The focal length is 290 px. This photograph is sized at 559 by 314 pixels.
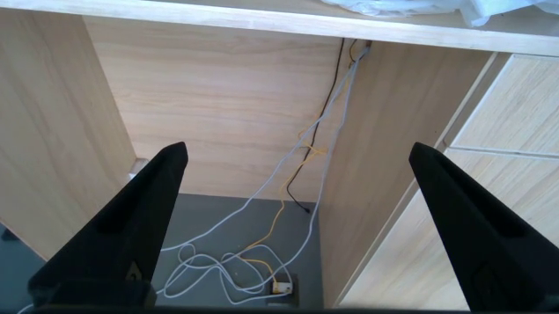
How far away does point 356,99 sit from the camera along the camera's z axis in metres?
0.79

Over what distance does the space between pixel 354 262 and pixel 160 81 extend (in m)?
0.76

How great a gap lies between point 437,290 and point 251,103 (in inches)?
28.23

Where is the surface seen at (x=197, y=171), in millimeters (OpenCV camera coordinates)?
(-327, 62, 1178)

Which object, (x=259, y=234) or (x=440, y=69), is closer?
(x=440, y=69)

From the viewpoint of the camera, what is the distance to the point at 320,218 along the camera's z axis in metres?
1.17

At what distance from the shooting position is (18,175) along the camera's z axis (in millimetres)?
653

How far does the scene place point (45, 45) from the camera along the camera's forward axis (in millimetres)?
675

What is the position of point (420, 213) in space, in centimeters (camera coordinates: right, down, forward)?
(22.1, 8.9, 45.6)

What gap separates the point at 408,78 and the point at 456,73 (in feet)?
0.49

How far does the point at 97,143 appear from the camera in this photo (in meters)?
0.89

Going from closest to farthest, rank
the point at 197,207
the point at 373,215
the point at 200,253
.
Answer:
1. the point at 373,215
2. the point at 200,253
3. the point at 197,207

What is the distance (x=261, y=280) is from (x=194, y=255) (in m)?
0.27

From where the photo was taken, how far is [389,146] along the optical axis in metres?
0.56

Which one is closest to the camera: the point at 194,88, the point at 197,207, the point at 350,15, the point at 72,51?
the point at 350,15

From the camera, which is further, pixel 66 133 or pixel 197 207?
pixel 197 207

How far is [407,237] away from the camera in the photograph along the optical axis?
51.1 centimetres

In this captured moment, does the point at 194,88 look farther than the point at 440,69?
Yes

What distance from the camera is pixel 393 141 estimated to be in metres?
0.54

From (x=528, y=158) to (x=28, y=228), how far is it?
980 millimetres

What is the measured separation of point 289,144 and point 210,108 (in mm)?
296

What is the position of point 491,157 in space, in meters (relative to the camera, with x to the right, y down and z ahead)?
(0.262, 0.000, 0.360)

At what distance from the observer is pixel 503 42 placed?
25.5 centimetres
